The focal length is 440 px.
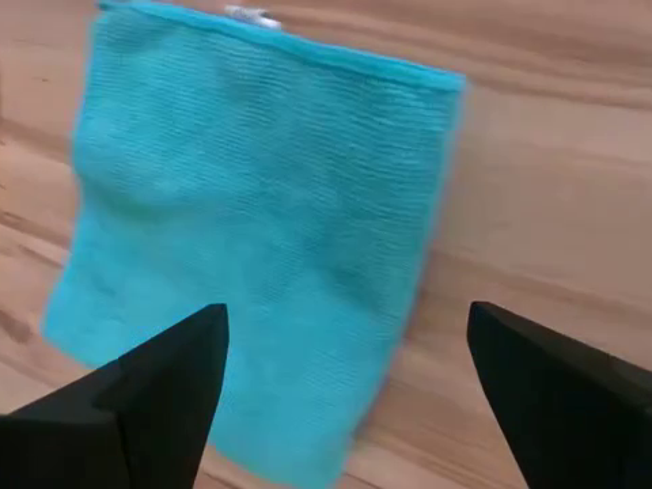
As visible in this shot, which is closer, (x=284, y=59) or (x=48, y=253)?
(x=284, y=59)

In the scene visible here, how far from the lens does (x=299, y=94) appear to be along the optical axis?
139 millimetres

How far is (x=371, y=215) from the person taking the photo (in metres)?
0.140

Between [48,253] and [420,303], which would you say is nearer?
[420,303]

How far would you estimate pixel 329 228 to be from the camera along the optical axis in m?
0.147

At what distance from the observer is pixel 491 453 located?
15.0cm

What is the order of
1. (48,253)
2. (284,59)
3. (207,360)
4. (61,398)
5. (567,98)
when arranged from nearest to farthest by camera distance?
(61,398), (207,360), (567,98), (284,59), (48,253)

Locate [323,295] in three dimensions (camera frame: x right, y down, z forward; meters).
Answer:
(-0.001, 0.018, 0.156)

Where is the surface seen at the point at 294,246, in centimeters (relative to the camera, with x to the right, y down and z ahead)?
(-1.1, 0.1, 15.5)

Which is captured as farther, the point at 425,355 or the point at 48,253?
the point at 48,253

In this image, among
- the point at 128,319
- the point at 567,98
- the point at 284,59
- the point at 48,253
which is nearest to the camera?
the point at 567,98

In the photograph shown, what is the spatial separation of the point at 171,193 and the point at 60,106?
84 mm

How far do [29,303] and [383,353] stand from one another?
0.209 metres

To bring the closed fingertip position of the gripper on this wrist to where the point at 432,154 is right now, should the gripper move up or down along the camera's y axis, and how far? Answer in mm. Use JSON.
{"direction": "up", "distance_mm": 45}

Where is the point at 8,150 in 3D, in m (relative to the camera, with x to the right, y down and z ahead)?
(-0.163, -0.049, 0.218)

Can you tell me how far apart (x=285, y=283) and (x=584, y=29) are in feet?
0.380

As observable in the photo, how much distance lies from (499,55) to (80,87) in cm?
16.9

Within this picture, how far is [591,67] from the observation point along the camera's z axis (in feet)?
0.376

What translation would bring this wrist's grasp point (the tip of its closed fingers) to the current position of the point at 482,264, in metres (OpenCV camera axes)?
(0.042, -0.013, 0.027)

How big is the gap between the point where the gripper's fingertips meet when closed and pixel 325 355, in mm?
57

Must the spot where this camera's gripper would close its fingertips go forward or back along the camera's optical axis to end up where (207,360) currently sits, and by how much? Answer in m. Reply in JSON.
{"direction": "back", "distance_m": 0.020}

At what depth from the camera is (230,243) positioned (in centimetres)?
16.5

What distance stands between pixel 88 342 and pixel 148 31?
0.472ft

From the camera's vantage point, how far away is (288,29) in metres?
0.144

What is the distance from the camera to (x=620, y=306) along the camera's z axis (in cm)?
12.4

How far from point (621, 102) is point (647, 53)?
0.012 m

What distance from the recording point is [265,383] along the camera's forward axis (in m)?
0.175
